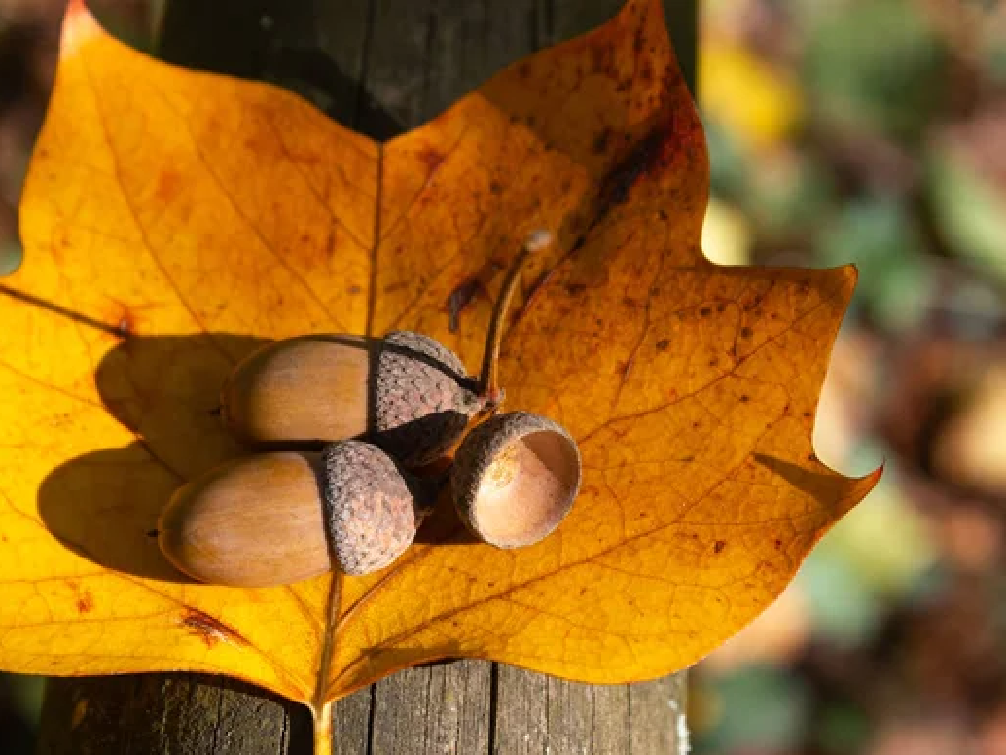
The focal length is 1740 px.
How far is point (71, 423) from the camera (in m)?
0.240
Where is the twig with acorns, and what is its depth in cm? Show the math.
Position in the image: (368, 456)
Endpoints: (162, 514), (551, 421)
Apparent size = √((551 − 162)² + (514 − 421)²) = 400 px
Real size ≈ 5.2 cm
Distance = focal length × real size / apparent size = 1740 × 5.2 / 400 = 22.6 cm
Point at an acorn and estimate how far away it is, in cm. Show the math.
Position in the image: (368, 386)
Endpoints: (224, 417), (497, 359)
Apparent size = √((497 − 224)² + (417 − 359)²) = 279 px
Real size ≈ 3.7 cm
Distance = focal length × real size / apparent size = 1740 × 3.7 / 279 = 23.1 cm
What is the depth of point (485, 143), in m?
0.249
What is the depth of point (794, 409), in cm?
22.6
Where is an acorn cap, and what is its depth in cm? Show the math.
Position in the image: (419, 397)
Endpoints: (415, 333), (425, 462)
Apparent size = √((425 − 415)² + (462 − 333)²) = 129 px
Real size ≈ 1.7 cm
Distance = focal length × real size / apparent size = 1740 × 1.7 / 129 = 22.9 cm
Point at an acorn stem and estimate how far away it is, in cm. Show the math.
Position in the image: (501, 314)
Endpoints: (485, 407), (534, 230)
Apparent size = √((534 − 485)² + (407 − 230)²) = 184 px
Real size ≈ 2.4 cm
Distance = focal length × real size / apparent size = 1740 × 2.4 / 184 = 22.7 cm
